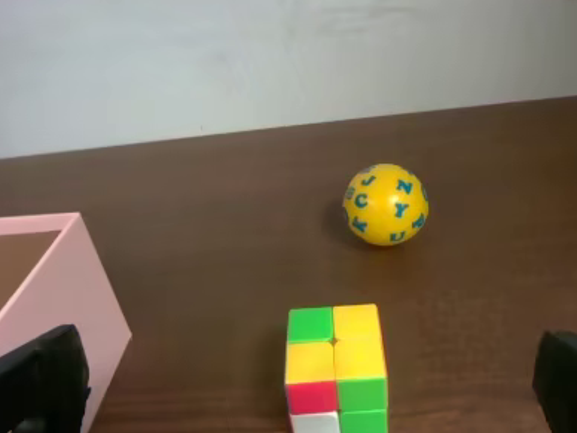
- The colour cube at (336, 368) doesn't move, so does the ball have to travel farther from the camera or closer to the camera to get to it?
- Closer
- Would the ball be to the left of the fingers in this picture?
- No
- Does the ball need to move down or up in the image so that it reaches the colour cube at (336, 368)?
- Down
